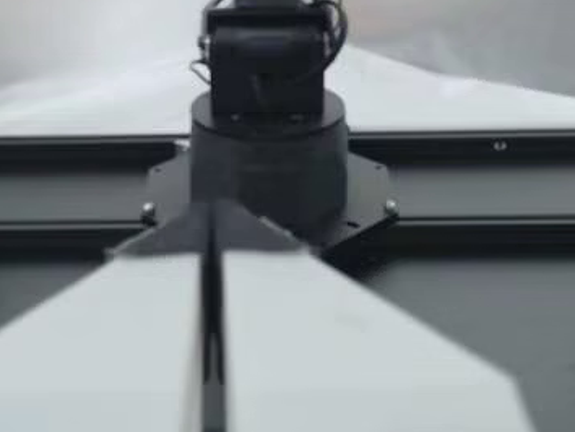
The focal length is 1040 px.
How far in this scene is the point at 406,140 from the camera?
0.982 metres

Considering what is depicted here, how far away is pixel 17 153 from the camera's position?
0.960 metres

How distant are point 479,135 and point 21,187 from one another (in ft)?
1.406

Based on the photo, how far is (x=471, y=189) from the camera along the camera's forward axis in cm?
92.7

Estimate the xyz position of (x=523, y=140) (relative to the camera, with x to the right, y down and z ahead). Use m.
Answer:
(0.221, -0.071, 0.995)

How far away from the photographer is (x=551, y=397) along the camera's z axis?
2.136ft

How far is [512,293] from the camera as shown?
764mm

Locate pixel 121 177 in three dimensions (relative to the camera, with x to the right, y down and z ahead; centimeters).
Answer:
(-15.2, -3.5, 93.7)

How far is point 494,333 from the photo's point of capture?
71.6cm

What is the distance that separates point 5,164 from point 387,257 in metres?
0.381

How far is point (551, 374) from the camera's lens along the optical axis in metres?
0.673

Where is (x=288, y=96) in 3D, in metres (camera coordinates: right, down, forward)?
(0.000, -0.082, 0.719)

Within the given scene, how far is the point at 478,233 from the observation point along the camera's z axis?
82.7 cm

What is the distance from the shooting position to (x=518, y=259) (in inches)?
32.01

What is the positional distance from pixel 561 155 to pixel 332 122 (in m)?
0.340
